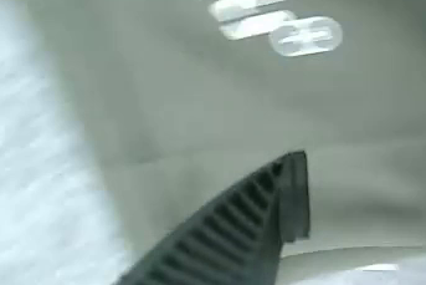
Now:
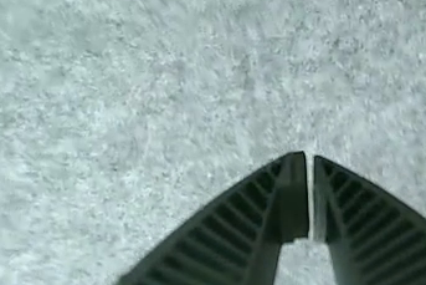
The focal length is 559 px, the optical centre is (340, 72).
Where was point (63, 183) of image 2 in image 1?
out of view
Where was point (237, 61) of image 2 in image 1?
hidden
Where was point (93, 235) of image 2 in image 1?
out of view
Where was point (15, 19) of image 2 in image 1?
out of view
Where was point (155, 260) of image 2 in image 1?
on the gripper
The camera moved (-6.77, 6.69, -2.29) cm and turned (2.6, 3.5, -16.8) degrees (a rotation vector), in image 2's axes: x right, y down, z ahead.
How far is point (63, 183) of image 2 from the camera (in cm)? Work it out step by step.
In image 1: out of view, so can't triangulate
Depth by eye ≈ 24.9 cm
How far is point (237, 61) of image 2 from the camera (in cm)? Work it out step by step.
In image 1: hidden, so can't triangulate
Depth by eye ≈ 23.2 cm
